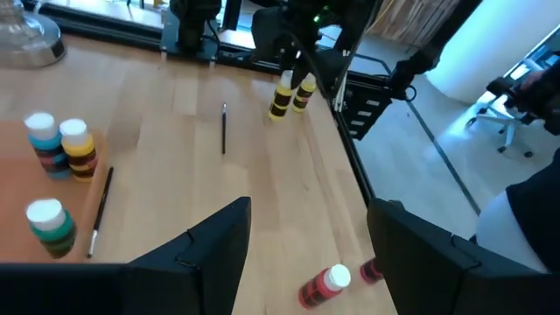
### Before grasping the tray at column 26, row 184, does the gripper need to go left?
Yep.

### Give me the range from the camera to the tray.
About 37.8 cm.

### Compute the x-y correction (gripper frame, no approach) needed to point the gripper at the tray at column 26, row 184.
Left: 35.6 cm, down: 10.4 cm.

